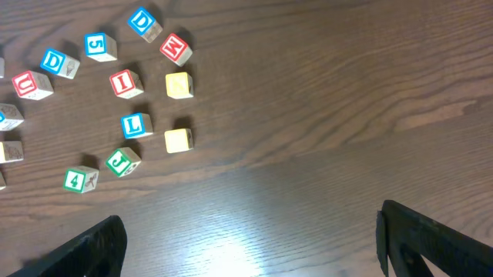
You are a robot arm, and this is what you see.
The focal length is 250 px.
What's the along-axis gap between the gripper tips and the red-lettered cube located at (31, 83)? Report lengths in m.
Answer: Approx. 0.280 metres
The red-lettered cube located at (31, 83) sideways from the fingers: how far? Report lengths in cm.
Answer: 30.5 centimetres to the left
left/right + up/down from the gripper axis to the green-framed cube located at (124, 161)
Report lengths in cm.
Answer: 17.0 centimetres to the left / 10.5 centimetres down
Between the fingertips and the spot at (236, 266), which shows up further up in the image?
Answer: The fingertips
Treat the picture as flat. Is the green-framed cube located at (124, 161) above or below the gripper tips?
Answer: Above
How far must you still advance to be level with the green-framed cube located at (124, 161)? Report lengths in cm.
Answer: Approx. 23.2 centimetres
